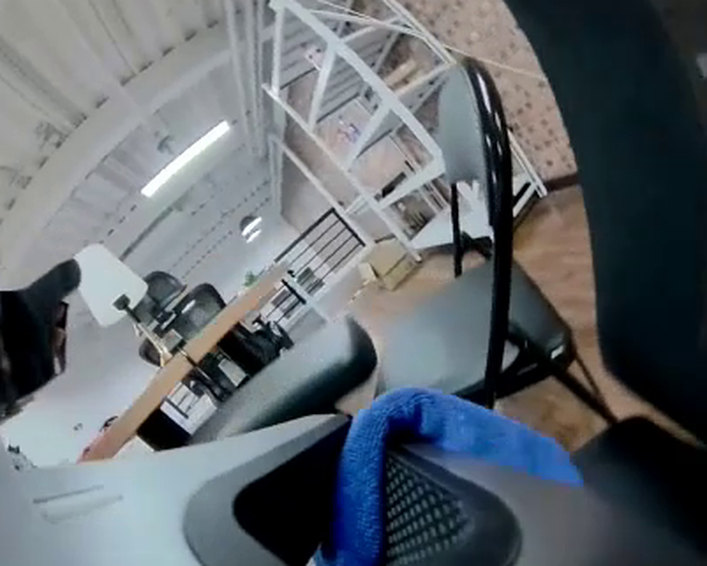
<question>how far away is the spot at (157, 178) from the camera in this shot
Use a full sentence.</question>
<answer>The camera sees the spot at (157, 178) at a depth of 233.4 centimetres.</answer>
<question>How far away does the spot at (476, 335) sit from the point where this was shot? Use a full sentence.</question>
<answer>In camera coordinates, the spot at (476, 335) has a depth of 46.8 centimetres.</answer>
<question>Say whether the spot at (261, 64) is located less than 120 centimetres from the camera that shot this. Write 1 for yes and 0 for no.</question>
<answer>0</answer>
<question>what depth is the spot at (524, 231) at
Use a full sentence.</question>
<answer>The spot at (524, 231) lies at roughly 135.5 centimetres from the camera.</answer>
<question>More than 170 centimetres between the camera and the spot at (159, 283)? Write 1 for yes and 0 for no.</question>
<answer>0</answer>
